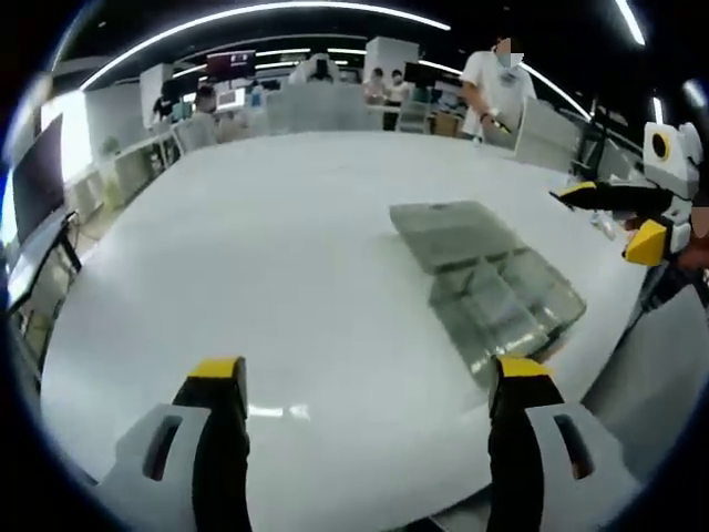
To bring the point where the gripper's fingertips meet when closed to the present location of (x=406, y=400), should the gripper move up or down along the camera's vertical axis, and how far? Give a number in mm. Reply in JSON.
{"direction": "down", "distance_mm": 62}

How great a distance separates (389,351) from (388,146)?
2.452 ft

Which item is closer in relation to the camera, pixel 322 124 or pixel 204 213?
pixel 204 213

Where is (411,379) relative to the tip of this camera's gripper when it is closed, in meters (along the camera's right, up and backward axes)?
(0.042, -0.050, -0.050)

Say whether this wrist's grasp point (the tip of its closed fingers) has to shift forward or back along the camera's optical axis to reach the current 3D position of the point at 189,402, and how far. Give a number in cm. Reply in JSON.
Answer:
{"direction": "back", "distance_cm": 6.9}

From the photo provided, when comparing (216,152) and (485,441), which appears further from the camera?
(216,152)

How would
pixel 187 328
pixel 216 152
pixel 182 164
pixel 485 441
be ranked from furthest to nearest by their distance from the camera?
pixel 216 152 > pixel 182 164 > pixel 187 328 > pixel 485 441

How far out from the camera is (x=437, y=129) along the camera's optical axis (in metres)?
3.378

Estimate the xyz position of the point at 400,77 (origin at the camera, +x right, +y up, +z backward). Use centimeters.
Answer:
(59.7, 298.2, -300.1)

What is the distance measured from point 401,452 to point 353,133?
3.546 feet

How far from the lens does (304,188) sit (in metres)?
0.441

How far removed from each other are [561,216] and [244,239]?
29.26 inches

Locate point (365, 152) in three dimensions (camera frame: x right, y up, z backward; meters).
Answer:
(0.003, 0.331, -0.684)

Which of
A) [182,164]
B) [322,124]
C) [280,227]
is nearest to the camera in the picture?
[280,227]

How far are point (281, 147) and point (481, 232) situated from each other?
0.720 m

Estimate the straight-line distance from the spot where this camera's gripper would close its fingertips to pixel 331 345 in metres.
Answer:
0.082

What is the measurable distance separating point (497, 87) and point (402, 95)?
227.4 cm

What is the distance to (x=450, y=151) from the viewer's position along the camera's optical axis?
33.03 inches

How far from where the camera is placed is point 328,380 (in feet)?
0.562

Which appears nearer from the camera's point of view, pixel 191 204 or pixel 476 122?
pixel 191 204

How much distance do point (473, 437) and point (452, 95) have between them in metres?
4.557

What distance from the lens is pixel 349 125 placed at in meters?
1.126

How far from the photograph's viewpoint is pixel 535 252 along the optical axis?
24.6cm

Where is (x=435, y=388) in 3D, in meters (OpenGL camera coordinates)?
(0.060, -0.108, -0.168)

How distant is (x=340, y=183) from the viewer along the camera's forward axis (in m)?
0.470

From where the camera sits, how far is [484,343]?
155mm

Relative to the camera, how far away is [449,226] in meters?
0.294
